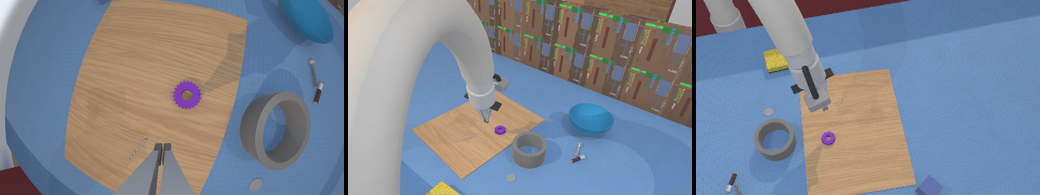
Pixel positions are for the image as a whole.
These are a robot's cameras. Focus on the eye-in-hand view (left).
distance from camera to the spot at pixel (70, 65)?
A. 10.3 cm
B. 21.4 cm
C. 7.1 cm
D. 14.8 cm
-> B
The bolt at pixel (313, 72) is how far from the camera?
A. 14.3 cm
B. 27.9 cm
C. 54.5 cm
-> A
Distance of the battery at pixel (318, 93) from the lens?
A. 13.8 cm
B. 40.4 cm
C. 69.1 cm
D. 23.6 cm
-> A
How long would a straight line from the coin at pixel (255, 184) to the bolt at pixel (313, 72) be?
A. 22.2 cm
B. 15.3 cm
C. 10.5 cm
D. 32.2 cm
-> A
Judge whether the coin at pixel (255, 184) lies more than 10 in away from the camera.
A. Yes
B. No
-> B
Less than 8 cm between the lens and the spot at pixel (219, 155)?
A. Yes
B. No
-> B
